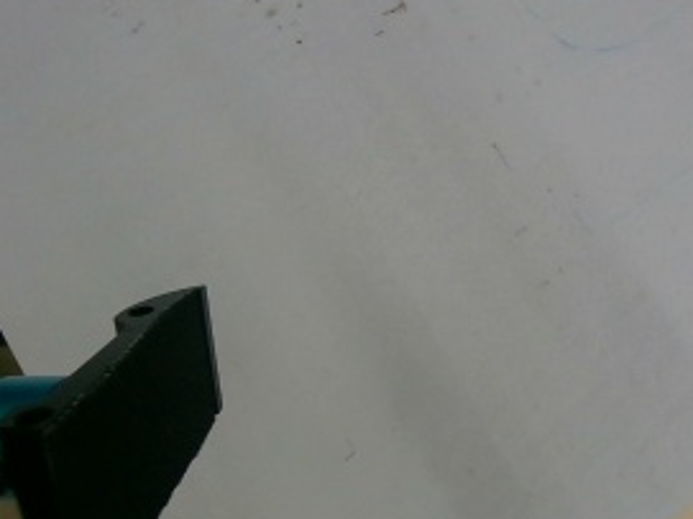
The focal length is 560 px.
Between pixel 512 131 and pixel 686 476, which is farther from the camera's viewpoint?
pixel 512 131

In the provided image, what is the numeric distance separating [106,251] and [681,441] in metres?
0.275

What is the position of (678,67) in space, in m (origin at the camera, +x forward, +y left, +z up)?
(0.272, -0.174, 0.101)

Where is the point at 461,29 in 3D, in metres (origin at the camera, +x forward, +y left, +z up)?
(0.286, -0.060, 0.120)

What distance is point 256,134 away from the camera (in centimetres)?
28.0

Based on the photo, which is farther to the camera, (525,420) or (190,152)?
(190,152)

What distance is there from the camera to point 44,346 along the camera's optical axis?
0.263m

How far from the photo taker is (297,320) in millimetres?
256

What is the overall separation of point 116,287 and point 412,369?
0.140 metres

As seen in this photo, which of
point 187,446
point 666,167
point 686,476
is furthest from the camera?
point 666,167

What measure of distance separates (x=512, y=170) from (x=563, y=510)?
157 millimetres

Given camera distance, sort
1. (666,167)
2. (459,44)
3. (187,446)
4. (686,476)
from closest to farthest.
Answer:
(187,446) → (686,476) → (666,167) → (459,44)

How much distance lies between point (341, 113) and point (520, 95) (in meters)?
0.091

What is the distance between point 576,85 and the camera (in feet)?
0.899

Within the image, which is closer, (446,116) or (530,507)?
(530,507)

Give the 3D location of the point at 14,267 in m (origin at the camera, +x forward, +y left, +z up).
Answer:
(0.273, 0.150, -0.004)

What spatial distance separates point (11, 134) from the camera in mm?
290

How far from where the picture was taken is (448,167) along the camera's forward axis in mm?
268

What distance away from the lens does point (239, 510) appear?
0.784ft

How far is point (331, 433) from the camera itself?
0.798ft

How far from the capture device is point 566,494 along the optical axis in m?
0.229

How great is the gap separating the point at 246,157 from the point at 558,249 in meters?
0.156

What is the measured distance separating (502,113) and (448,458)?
168mm
